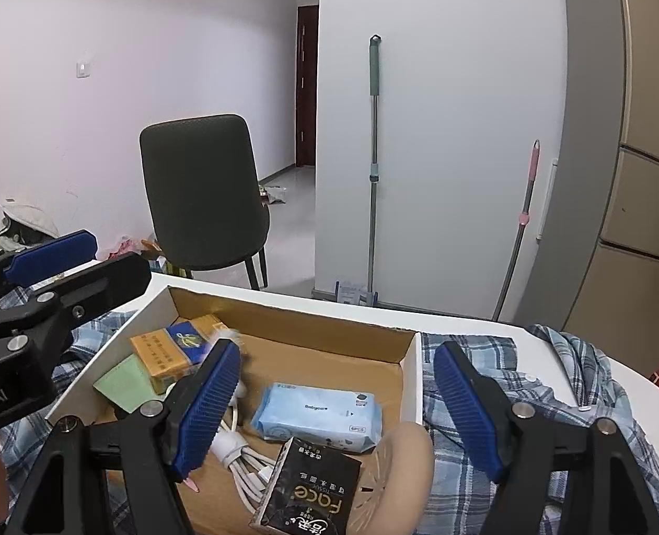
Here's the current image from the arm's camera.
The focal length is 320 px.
the dark chair at (202, 193) vs the blue wipes pack at (316, 412), which is further away
the dark chair
Can you tell if the open cardboard box at (413, 367) is closer to the camera than the mop at (373, 161)? Answer yes or no.
yes
I'd like the distance from the camera to the black tissue pack at (310, 495).
14.8 cm
Give me the range from the camera to the spot at pixel (549, 225).
100.8 cm
Depth-wise, the spot at pixel (279, 135) or the spot at pixel (219, 512): which comes first?
the spot at pixel (219, 512)
What is the distance between the camera and the spot at pixel (443, 324)?
33.0 cm
